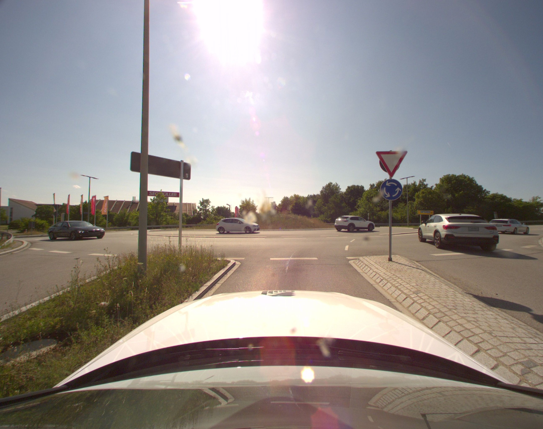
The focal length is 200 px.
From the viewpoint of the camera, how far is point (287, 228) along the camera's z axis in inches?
1002

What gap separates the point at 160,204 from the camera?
50994 millimetres

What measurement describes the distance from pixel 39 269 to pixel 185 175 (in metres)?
5.13

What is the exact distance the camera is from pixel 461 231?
8072 mm

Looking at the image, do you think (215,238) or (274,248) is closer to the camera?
(274,248)

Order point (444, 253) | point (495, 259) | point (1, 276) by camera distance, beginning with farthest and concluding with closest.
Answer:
point (444, 253) > point (495, 259) > point (1, 276)

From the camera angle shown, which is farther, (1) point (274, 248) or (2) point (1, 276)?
(1) point (274, 248)

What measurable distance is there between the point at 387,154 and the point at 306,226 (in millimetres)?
21655

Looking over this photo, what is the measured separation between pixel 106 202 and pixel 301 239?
49.9 meters

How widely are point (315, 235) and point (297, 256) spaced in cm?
810

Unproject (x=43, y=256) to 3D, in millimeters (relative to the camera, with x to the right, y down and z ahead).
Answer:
(-9269, 1716, 8139)

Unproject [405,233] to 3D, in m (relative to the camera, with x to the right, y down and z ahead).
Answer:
(11.04, 1.67, 17.20)

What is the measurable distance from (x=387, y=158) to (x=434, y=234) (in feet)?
20.3

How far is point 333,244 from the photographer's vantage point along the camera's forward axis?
34.5 feet

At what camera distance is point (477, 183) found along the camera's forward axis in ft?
170

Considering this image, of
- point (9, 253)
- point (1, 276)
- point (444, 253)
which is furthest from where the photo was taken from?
point (9, 253)

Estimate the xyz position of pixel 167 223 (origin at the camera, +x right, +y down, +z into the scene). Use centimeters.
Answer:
(-2770, 263, 5207)

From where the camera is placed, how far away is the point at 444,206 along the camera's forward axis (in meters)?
43.9

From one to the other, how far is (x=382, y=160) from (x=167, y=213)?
54263 millimetres

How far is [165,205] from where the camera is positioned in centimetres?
4961

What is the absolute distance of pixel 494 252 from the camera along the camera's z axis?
7.88m

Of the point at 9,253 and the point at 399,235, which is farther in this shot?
the point at 399,235

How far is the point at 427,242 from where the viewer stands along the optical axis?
11227mm
